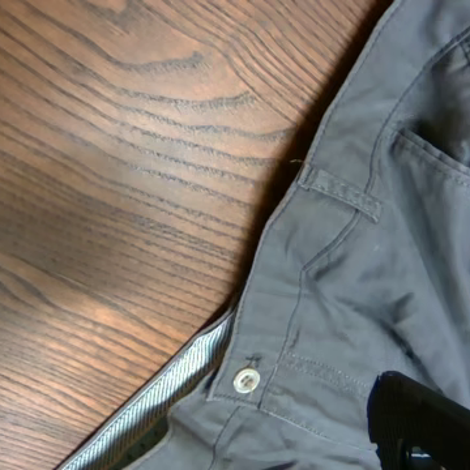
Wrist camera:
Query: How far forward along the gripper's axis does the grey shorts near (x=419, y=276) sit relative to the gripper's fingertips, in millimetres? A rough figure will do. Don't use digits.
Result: one hundred forty-three millimetres
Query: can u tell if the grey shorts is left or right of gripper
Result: right
